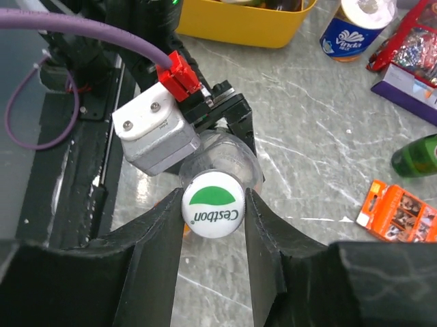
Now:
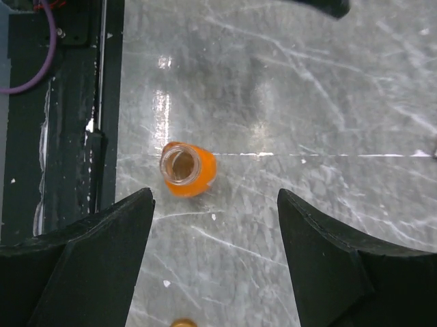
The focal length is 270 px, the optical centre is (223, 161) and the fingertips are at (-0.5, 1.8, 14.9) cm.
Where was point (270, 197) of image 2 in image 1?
[232, 247]
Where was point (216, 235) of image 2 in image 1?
[188, 276]
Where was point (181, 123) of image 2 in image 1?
[168, 185]
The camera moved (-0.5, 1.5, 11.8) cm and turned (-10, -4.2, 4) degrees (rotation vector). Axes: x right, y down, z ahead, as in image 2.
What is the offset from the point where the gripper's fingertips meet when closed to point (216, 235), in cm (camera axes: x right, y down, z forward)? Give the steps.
Match in image 1: (188, 276)
Lens distortion: small
With the camera's turn undone = (188, 276) rotated by (10, 4.2, -4) degrees = (215, 225)
Disparity in y = 225 - 235 = -10 px
Pixels from centre = 225 - 161 = 64 px
Depth = (focal length · move down - pixels from centre · move ahead) / disparity = (270 · 1.5 - 64 · 11.8) / (-10) = (405 - 755.2) / (-10) = -350.2 / (-10) = 35.0 cm
Right of the camera = (x - centre x) · depth / focal length = (216 - 223) · 35.0 / 270 = -0.9 cm
Down from the camera = (y - centre y) · depth / focal length = (235 - 161) · 35.0 / 270 = 9.6 cm
Offset = (right, down, depth) - fingertips = (-0.9, 9.6, 35.0) - (-0.5, 1.8, 14.9) = (-0.4, 7.8, 20.1) cm
Between the fingers? no
